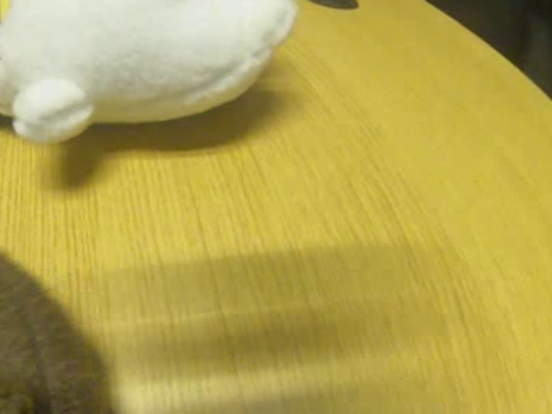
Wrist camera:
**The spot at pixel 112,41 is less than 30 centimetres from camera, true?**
Yes.

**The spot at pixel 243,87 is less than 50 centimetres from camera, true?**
Yes.

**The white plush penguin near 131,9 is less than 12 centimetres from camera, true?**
No.

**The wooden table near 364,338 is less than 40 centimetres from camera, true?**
Yes.

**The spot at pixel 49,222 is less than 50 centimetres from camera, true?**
Yes.

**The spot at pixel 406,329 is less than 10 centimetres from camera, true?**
No.

